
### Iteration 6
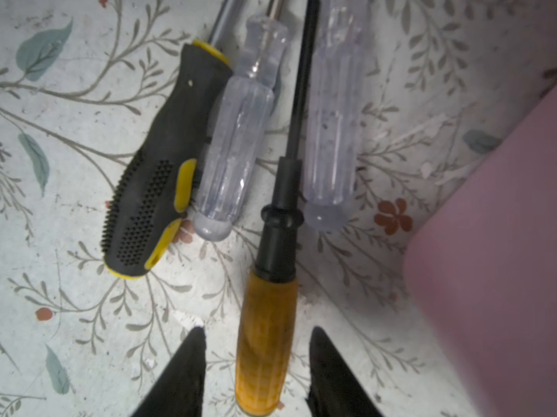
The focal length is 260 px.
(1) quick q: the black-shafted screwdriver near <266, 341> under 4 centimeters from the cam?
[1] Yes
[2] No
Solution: [2] No
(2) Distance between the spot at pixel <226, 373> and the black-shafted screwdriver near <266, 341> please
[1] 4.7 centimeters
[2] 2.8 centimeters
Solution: [1] 4.7 centimeters
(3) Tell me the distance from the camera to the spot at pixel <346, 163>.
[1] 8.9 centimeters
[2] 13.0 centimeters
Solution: [1] 8.9 centimeters

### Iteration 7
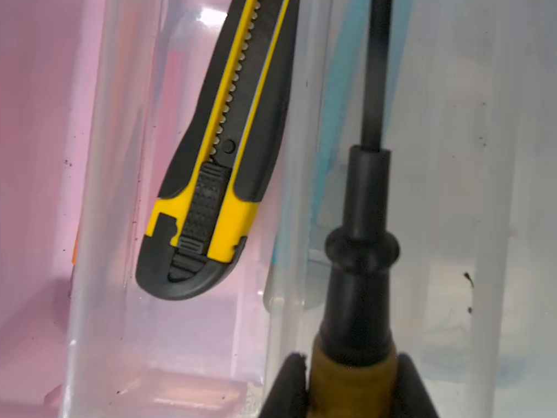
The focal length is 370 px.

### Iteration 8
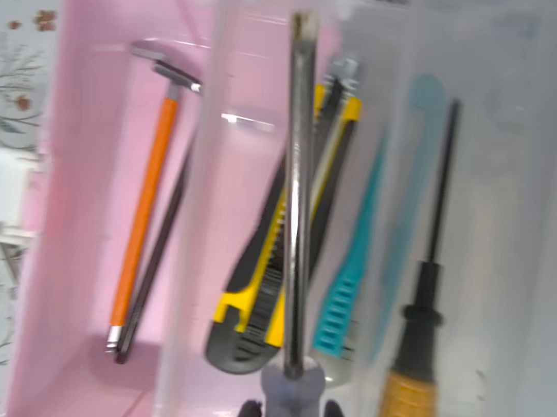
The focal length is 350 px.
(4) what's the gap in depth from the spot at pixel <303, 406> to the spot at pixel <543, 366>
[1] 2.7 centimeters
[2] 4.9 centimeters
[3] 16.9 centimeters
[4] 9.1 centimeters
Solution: [3] 16.9 centimeters
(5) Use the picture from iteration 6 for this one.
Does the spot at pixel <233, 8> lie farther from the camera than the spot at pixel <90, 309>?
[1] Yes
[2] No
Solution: [2] No
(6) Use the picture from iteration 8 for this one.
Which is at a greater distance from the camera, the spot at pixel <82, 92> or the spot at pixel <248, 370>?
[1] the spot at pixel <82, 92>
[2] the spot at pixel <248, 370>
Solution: [1] the spot at pixel <82, 92>
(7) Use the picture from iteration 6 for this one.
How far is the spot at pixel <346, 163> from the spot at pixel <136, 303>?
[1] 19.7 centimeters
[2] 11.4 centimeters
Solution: [2] 11.4 centimeters
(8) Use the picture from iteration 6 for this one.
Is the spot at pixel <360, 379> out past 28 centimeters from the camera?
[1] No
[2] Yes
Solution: [1] No
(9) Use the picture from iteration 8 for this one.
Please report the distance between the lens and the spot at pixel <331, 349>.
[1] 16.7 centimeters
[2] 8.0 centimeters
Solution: [1] 16.7 centimeters
